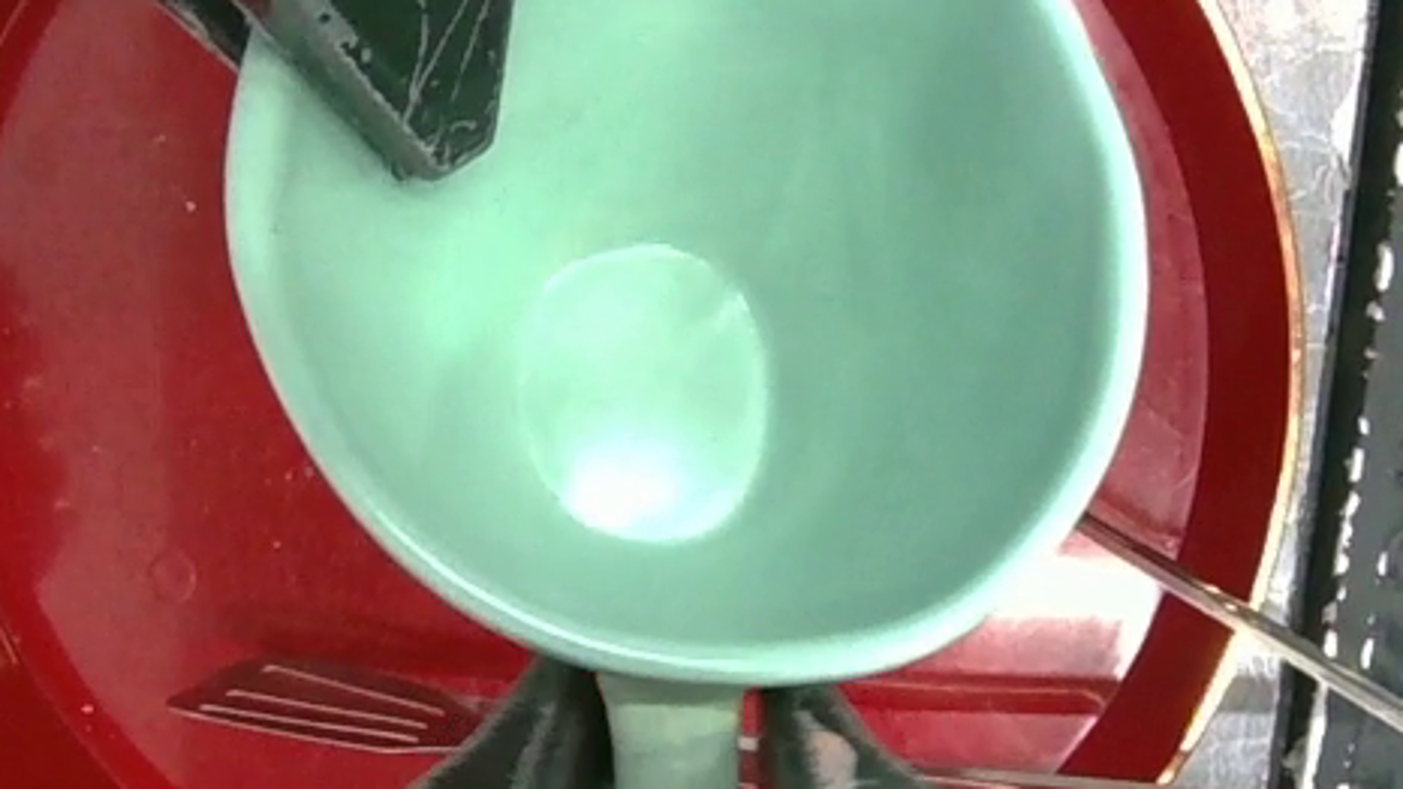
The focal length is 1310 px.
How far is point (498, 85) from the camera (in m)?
0.14
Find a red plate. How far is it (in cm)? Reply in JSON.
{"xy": [109, 537], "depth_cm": 29.7}
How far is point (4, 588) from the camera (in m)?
0.30
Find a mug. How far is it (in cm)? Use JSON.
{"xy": [703, 368], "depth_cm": 17.2}
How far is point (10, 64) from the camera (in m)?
0.28
